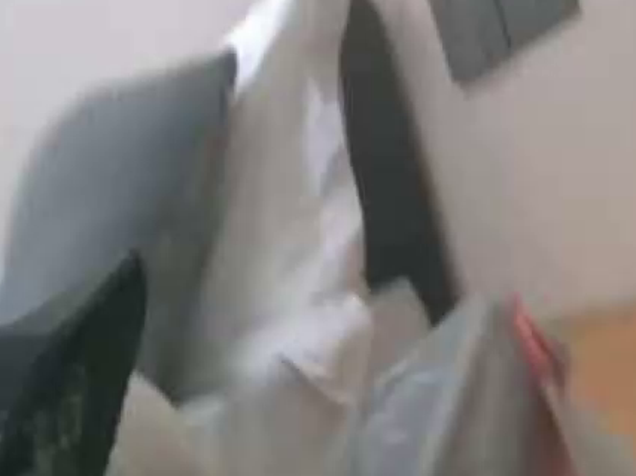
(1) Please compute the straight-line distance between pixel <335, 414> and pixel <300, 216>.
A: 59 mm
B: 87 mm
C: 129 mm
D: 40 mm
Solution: C
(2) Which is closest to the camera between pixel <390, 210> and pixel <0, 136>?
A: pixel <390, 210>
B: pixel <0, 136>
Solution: A
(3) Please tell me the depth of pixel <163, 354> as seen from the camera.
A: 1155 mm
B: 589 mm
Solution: B
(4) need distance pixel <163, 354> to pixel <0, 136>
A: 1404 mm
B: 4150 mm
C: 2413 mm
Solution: A
